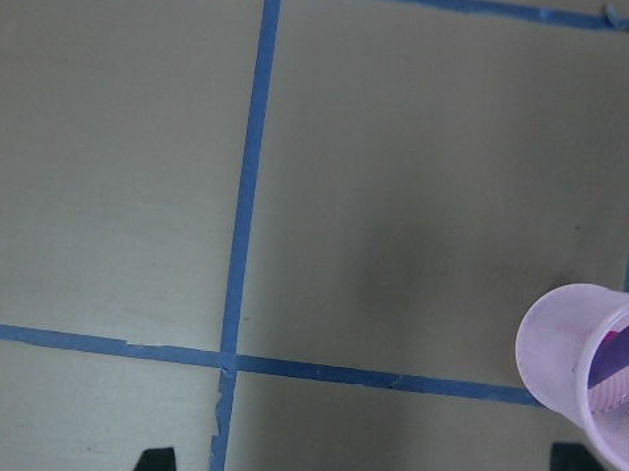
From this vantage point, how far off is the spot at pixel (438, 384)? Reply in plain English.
I'd say 37.9 cm.
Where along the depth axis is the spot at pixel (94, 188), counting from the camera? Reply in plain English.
The depth is 37.5 cm.
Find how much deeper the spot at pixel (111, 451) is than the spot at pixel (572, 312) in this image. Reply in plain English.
The gap is 5.1 cm.
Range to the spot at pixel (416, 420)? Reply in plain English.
Around 37.9 cm.
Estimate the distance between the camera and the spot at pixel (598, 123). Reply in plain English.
Depth: 38.1 cm.
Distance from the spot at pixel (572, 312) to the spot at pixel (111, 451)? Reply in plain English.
roughly 28.3 cm
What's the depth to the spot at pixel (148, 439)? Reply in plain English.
Its depth is about 37.6 cm.
